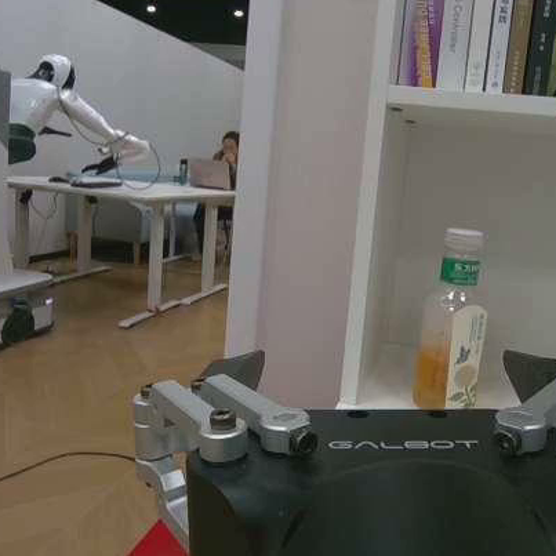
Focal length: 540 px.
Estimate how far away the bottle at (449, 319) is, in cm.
57.5
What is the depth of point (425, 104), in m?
0.55
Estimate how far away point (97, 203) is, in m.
4.20
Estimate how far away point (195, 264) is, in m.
4.67
